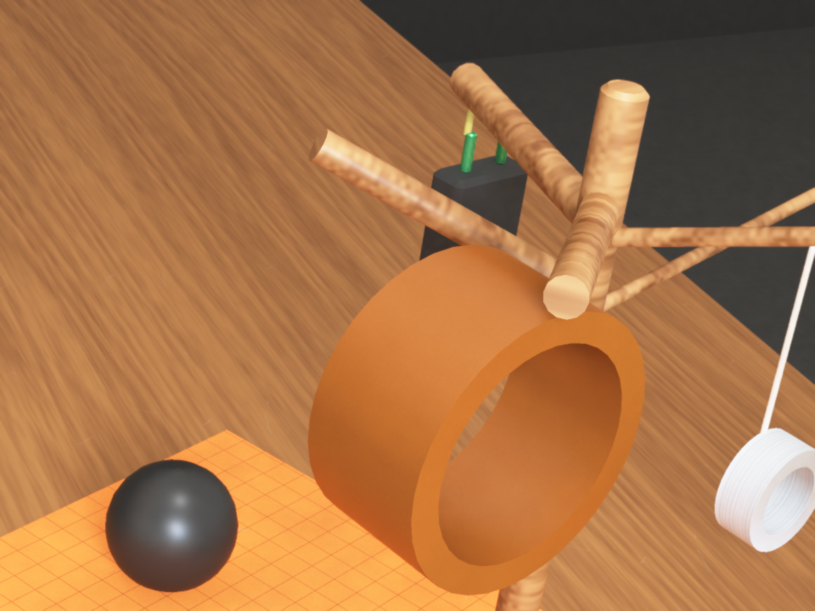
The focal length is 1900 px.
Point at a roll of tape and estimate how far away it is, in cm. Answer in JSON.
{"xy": [431, 391], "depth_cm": 54.1}
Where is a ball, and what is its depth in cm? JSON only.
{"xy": [171, 525], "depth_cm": 78.9}
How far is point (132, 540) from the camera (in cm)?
79.3
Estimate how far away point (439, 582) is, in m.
0.568
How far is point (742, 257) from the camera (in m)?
2.956
